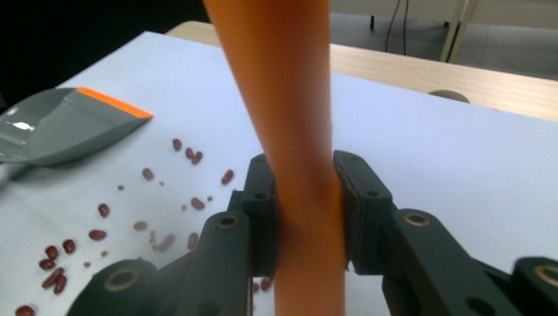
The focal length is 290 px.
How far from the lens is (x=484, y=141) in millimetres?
267

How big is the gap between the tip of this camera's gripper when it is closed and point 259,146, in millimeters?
199

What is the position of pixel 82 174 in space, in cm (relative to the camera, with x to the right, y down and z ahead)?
(-22.4, 1.9, 32.3)

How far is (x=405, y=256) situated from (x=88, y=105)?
0.467 meters

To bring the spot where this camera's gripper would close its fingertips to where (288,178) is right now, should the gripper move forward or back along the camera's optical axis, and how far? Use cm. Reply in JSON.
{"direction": "back", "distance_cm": 3.3}

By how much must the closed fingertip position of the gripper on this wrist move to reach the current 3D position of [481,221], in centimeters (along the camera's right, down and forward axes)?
(14.8, 4.3, 10.7)

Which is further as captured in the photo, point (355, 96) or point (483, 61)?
point (483, 61)

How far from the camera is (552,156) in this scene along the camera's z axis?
24.7 cm

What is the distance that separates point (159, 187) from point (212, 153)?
64 mm

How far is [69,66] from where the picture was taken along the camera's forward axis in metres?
0.727

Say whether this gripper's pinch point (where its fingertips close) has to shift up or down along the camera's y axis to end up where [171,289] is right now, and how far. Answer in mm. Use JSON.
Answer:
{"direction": "down", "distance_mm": 21}

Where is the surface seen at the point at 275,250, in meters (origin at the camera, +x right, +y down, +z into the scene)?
(-0.001, 0.027, 0.083)

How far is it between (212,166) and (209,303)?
0.260m

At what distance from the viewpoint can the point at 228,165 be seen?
0.299 m

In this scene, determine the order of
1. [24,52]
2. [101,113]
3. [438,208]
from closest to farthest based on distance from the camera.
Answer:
[438,208] < [101,113] < [24,52]

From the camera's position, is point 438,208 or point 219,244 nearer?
point 219,244

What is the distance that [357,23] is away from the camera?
1.818 metres

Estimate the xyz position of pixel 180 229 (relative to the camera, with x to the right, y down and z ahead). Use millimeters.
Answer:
(-87, 65, 255)

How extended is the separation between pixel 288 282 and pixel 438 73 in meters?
0.385

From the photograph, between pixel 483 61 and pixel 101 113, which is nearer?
pixel 101 113

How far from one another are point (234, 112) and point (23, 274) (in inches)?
10.05

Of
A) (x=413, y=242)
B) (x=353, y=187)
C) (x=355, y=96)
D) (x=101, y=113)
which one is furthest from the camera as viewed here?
(x=101, y=113)

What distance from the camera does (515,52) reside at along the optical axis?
4.493 feet

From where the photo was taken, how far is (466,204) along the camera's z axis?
0.230 m

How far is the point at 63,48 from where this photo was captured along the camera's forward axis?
0.711m

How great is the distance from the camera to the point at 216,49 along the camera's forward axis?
1.555 ft

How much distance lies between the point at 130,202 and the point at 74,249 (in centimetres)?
6.1
